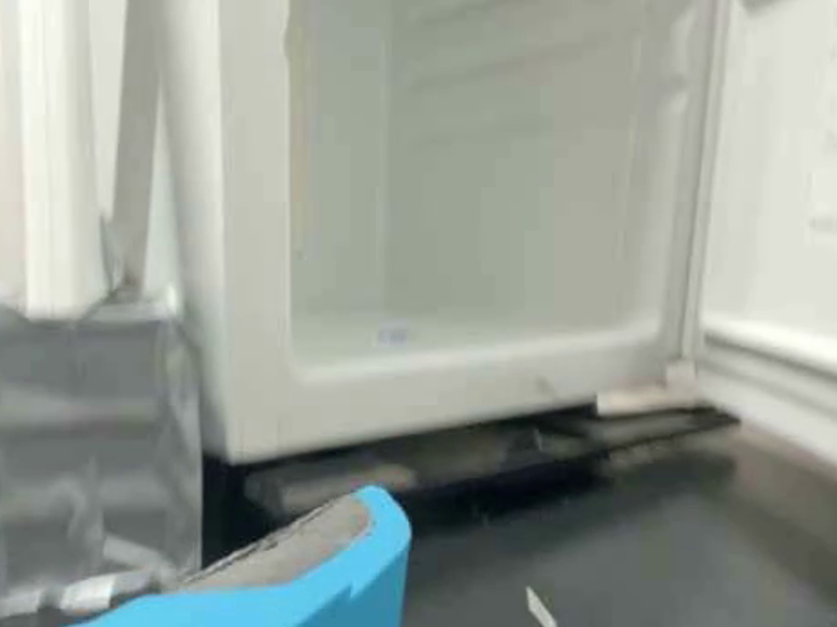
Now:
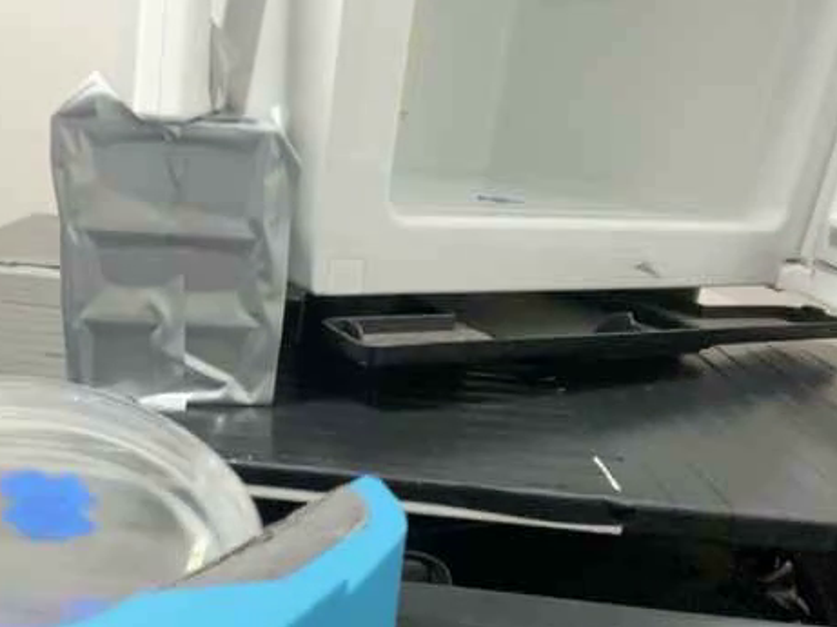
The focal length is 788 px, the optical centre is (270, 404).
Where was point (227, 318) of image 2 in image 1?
[145, 499]
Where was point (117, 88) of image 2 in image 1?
[9, 287]
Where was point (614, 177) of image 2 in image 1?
[500, 297]
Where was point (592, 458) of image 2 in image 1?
[527, 593]
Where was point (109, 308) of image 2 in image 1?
[20, 508]
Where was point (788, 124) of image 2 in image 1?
[646, 240]
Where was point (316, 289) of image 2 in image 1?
[233, 454]
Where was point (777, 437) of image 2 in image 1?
[695, 542]
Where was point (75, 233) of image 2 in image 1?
out of view
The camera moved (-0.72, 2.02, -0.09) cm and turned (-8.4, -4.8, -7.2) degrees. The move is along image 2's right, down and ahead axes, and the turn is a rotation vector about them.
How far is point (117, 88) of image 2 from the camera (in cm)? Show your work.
Match in image 1: (9, 287)
Lens distortion: small
Without the rotation = (9, 287) rotated by (8.4, 4.8, 7.2) degrees = (97, 141)
Shift in y = 141 - 88 = 53 px
Pixels from centre = 141 - 404 = -263 px
Depth = (focal length * move down - pixels from centre * move ahead) / shift = (788 * 2.02 - (-263) * (-0.09)) / 53 = (1591.76 - 23.67) / 53 = 1568.09 / 53 = 29.6 cm
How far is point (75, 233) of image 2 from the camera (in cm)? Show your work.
Match in image 1: out of view, so can't triangulate
Estimated depth ~ 30.0 cm
